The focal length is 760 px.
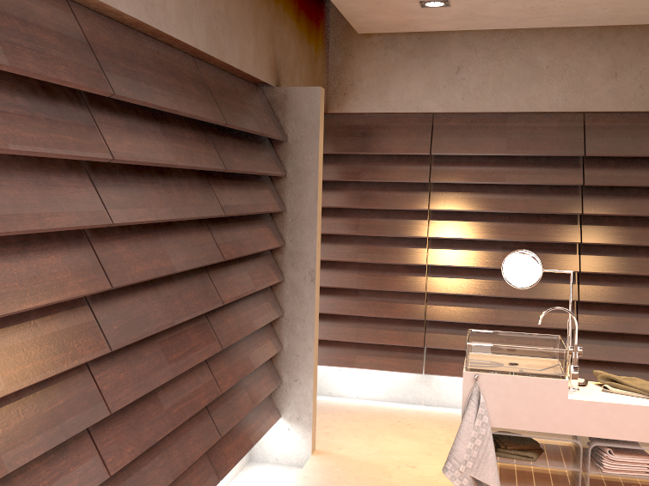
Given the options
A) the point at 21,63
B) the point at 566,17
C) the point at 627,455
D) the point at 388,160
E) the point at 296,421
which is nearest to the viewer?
the point at 21,63

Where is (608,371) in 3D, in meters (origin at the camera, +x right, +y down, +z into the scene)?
(1.85, 0.84, 5.12)

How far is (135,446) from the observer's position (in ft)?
8.05

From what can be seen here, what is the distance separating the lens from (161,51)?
9.17ft

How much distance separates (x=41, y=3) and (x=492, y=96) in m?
3.70

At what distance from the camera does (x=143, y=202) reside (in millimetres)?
2479

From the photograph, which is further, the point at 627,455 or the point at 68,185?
the point at 627,455

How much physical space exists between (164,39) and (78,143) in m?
0.93

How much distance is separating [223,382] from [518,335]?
1374 millimetres

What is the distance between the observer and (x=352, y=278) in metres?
5.42

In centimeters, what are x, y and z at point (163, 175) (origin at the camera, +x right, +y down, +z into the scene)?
(-59, -25, 275)

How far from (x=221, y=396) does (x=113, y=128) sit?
1540 millimetres

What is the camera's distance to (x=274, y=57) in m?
4.06

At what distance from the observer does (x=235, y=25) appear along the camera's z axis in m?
3.43

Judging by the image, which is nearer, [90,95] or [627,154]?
[90,95]

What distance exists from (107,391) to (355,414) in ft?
9.54

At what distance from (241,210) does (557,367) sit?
4.92 ft

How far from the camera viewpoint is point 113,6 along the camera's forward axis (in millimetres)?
2317

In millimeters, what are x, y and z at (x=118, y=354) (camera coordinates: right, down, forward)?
(-668, 360, 2440)

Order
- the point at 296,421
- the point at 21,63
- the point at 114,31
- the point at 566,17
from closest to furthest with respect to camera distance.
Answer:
1. the point at 21,63
2. the point at 114,31
3. the point at 296,421
4. the point at 566,17

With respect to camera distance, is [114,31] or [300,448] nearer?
[114,31]

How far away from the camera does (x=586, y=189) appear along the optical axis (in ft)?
16.7

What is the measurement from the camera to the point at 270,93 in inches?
162
